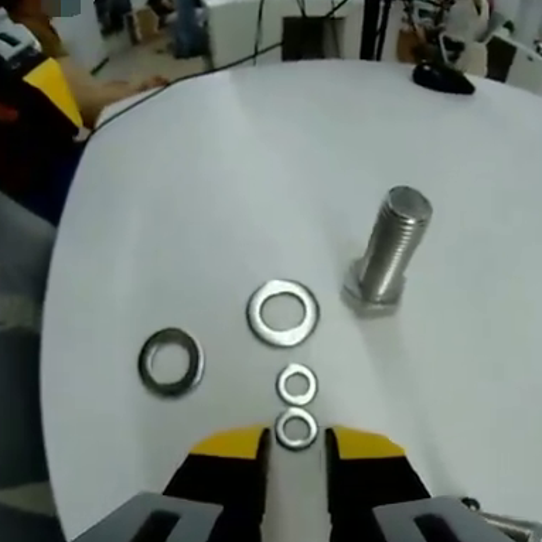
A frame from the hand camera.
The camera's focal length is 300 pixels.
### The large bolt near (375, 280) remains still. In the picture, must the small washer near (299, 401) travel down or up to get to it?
Up

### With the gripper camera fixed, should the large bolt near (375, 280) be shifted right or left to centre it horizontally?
Left

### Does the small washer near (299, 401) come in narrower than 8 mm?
No

